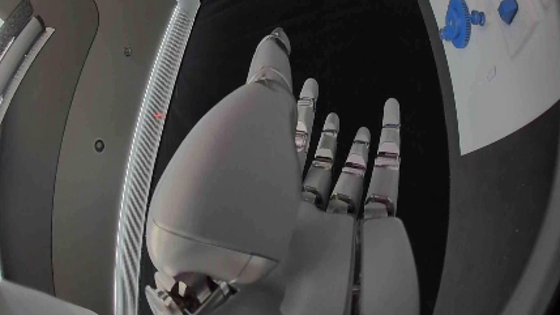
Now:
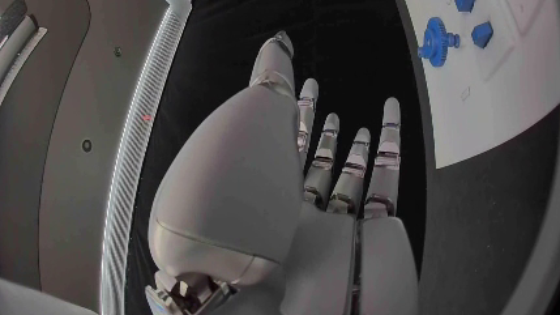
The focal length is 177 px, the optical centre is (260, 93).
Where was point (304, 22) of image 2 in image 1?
[316, 12]
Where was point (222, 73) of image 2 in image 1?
[233, 68]
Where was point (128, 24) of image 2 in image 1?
[137, 23]
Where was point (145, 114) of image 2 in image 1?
[157, 111]
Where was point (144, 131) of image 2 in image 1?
[155, 129]
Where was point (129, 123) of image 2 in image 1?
[141, 122]
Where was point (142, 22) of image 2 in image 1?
[151, 21]
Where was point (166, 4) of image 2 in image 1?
[174, 2]
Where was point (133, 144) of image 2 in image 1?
[145, 143]
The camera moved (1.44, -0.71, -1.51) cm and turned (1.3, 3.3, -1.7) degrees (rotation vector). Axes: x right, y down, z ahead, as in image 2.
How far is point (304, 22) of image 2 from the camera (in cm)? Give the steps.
Match in image 1: (316, 12)
Lens distortion: too large to triangulate
Estimated depth ≈ 87.5 cm
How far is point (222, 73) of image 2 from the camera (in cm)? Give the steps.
Match in image 1: (233, 68)
Lens distortion: small
Corrected for the turn = (233, 68) rotated by (-1.3, -3.3, 1.7) degrees = (223, 71)
Disparity in y = 71 - 73 = -2 px, too small to triangulate
Estimated depth ≈ 110.2 cm
